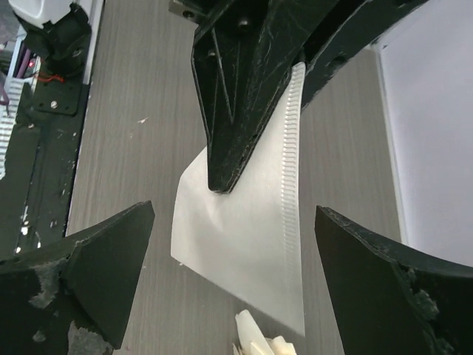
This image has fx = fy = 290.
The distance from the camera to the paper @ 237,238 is 15.1 cm.
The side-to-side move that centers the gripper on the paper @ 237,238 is 0.3 cm to the right.
